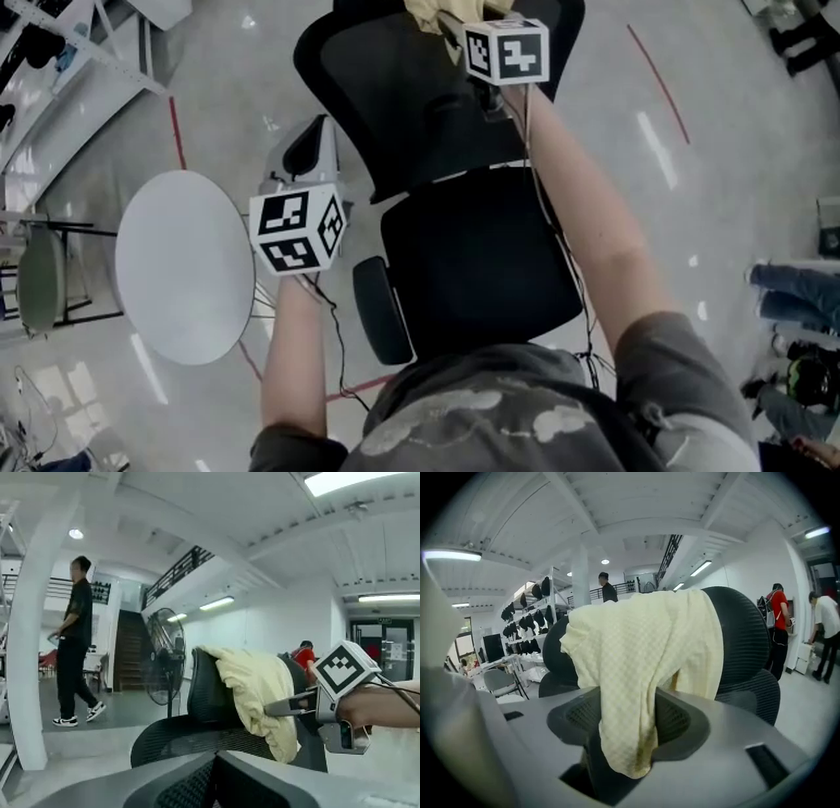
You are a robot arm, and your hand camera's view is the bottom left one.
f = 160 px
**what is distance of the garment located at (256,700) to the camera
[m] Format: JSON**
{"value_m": 0.28}

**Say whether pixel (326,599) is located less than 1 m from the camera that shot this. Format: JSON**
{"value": false}

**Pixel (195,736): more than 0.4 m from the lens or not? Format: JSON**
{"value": false}

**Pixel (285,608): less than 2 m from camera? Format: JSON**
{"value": false}

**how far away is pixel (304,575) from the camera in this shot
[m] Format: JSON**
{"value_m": 2.94}

